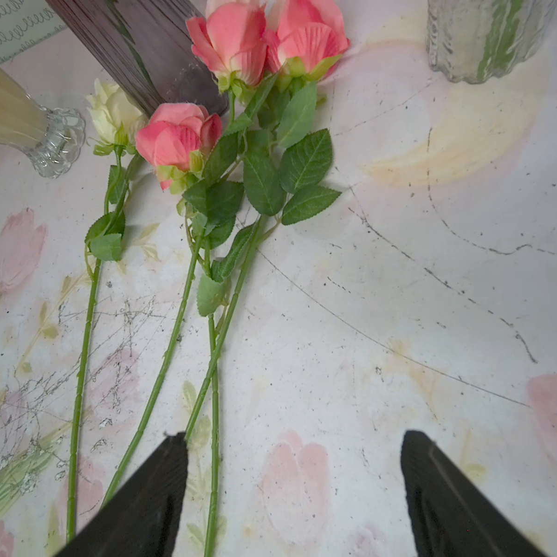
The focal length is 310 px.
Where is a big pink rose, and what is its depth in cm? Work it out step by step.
Location: (309, 37)
Opposite edges: (265, 40), (348, 40)
Size in the image = 348 - 265 = 83 px
True size ~ 7.0 cm
Distance = focal length * true size / size in the image = 310 * 7.0 / 83 = 26.1 cm
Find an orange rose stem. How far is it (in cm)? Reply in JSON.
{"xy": [195, 250], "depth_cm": 27.4}
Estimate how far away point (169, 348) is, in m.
0.284
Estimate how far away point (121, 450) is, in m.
0.288
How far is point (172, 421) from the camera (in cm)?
27.3
